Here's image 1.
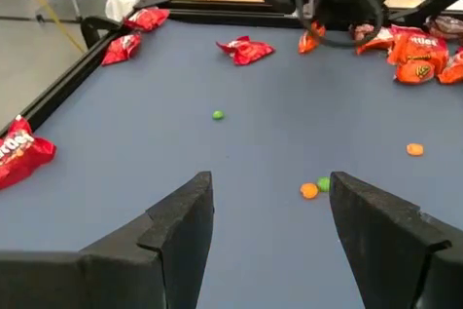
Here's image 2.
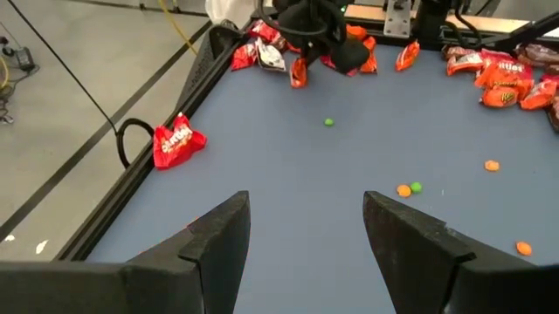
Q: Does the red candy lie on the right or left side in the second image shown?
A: Left.
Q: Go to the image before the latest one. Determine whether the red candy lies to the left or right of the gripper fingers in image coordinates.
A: Left.
